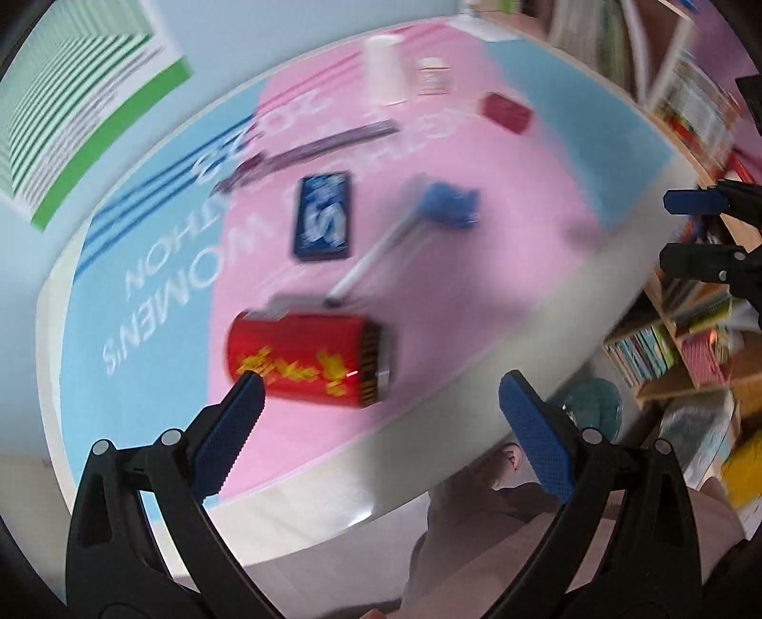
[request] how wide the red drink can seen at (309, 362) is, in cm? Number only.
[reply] 5.9
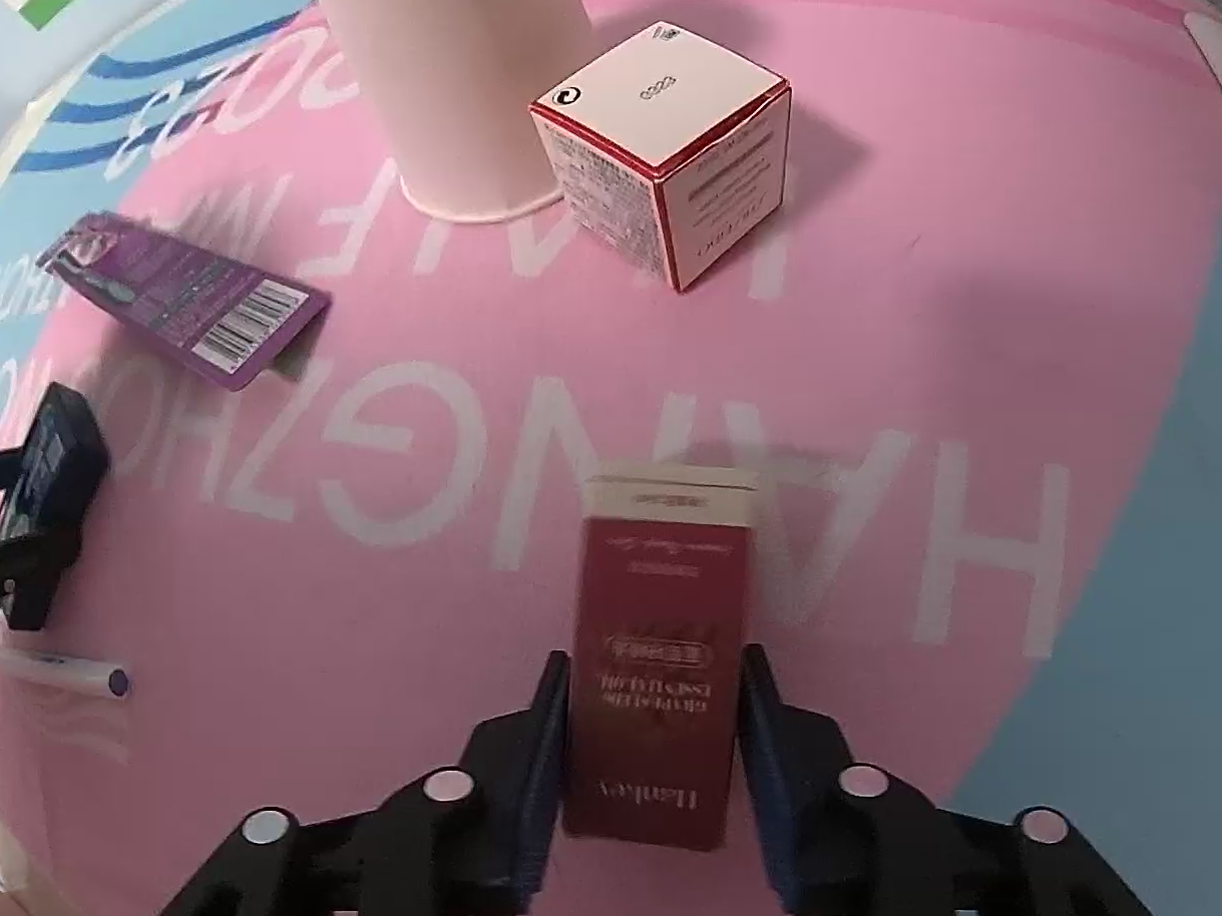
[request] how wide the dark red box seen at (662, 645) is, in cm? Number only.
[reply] 2.8
